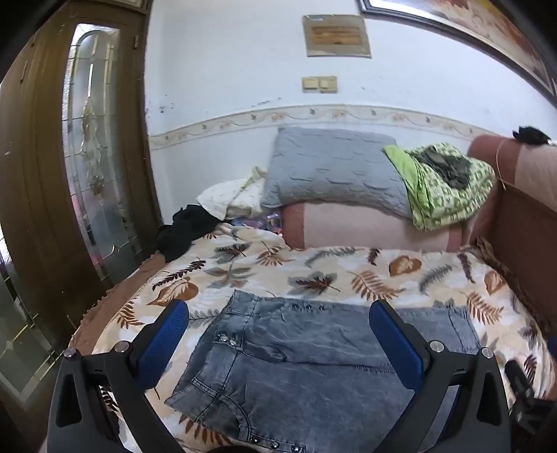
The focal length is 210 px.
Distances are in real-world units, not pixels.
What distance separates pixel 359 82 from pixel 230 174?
0.860 meters

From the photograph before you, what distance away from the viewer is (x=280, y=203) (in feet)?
2.825

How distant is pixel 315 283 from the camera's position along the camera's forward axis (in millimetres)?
623

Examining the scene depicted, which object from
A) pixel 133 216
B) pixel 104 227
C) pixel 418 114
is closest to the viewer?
pixel 418 114

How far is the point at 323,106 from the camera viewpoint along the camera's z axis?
0.881 meters

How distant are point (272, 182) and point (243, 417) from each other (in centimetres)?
76.9

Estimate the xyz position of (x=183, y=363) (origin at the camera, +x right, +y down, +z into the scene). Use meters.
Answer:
(-0.199, 0.261, 0.363)

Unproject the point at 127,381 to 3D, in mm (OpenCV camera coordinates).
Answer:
(-50, 48, 46)

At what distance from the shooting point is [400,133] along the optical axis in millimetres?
834

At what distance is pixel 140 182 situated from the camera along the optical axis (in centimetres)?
108.8

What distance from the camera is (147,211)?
46.23 inches

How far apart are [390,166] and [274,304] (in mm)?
670

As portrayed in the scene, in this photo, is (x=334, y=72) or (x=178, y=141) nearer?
(x=334, y=72)

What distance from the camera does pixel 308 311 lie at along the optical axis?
0.499 meters

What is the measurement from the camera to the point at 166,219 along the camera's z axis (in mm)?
1307

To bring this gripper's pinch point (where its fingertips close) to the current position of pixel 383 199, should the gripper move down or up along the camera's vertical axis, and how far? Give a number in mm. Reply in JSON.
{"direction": "up", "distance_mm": 184}

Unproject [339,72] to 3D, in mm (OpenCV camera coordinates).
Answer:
(306, -828, 784)

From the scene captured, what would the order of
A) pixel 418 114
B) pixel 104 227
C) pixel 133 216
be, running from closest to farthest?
pixel 418 114, pixel 104 227, pixel 133 216

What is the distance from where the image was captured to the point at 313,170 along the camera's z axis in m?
0.785

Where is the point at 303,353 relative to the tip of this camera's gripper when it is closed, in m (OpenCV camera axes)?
(0.051, 0.189, 0.246)

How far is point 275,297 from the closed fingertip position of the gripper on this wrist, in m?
0.452

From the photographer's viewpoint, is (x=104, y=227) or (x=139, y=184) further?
(x=139, y=184)

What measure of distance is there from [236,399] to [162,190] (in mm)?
1333

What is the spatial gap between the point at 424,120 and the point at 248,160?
0.979m

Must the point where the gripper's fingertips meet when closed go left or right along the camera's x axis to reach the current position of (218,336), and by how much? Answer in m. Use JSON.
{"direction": "left", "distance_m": 0.124}

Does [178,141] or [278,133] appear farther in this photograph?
[178,141]

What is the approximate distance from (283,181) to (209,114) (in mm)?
675
